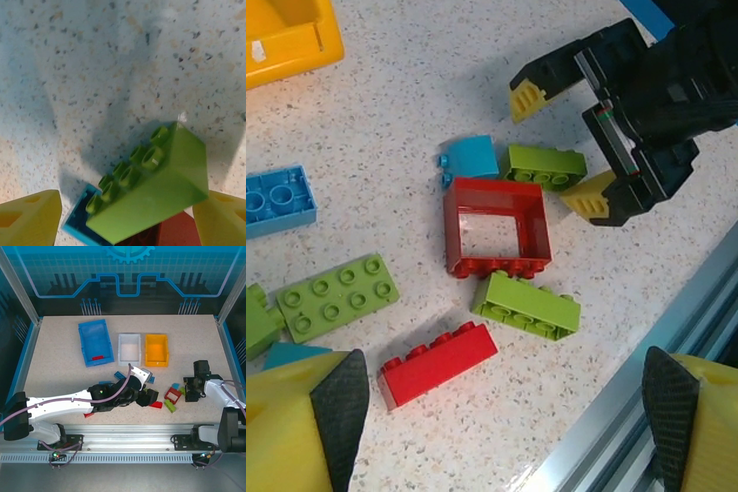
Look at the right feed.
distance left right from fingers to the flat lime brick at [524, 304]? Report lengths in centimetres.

Right 1.1 centimetres.

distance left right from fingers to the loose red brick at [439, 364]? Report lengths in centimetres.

Left 3.7 centimetres.

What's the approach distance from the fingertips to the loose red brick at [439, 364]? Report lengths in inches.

4.6 inches.

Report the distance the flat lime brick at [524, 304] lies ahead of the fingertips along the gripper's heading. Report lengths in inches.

6.3 inches.

